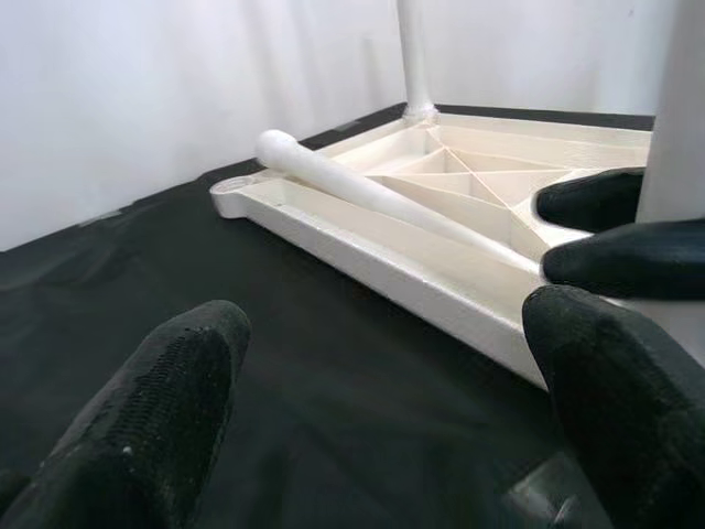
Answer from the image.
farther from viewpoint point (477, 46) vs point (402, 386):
point (477, 46)
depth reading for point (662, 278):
0.12 m
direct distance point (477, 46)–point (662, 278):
0.82 m
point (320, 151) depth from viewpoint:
0.53 m
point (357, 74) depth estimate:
0.78 m
